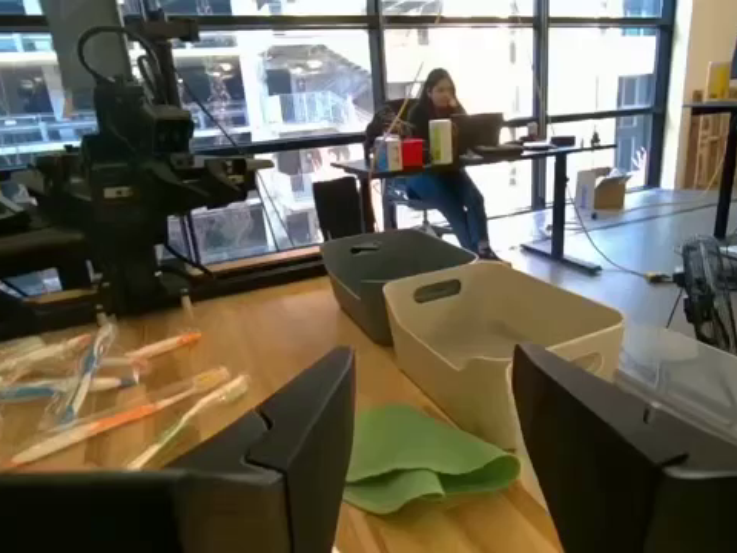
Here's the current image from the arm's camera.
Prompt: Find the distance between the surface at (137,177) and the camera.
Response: About 52.6 cm

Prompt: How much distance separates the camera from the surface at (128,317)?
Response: About 69.4 cm

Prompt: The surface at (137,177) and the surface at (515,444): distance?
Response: About 44.6 cm

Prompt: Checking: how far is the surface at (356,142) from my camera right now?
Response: About 374.4 cm

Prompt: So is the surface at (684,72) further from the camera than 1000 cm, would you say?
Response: Nope

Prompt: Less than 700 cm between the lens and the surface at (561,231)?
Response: Yep

